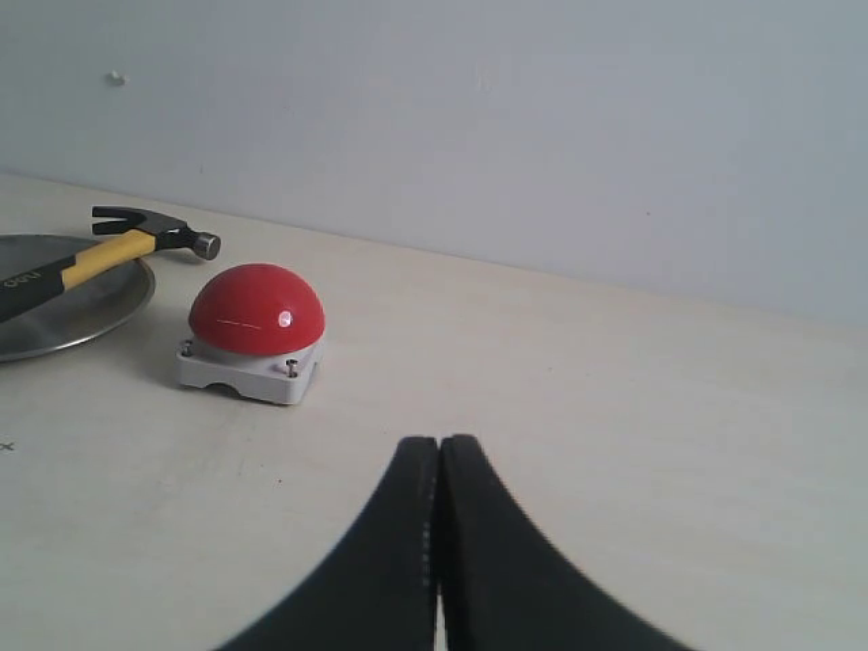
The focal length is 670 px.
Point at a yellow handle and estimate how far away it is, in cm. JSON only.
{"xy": [133, 244], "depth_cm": 53.4}
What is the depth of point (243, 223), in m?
0.71
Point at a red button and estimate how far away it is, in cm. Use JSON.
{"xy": [254, 308], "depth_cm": 42.7}
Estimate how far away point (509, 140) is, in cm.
64.8
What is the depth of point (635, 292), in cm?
69.2
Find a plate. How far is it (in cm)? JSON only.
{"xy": [110, 299], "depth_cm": 51.0}
